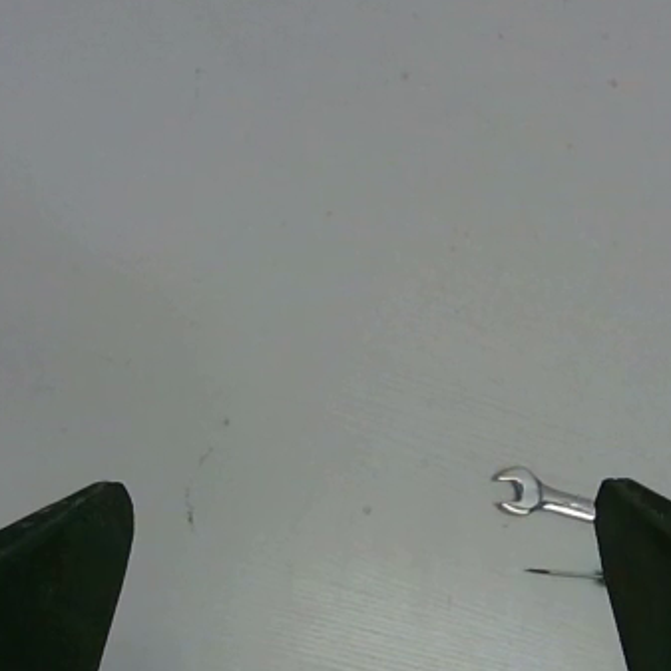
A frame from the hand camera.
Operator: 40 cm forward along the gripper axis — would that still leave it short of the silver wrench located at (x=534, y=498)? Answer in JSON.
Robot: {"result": false}
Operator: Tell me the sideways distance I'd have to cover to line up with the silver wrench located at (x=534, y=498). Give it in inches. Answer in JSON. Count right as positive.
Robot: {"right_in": 3.6}
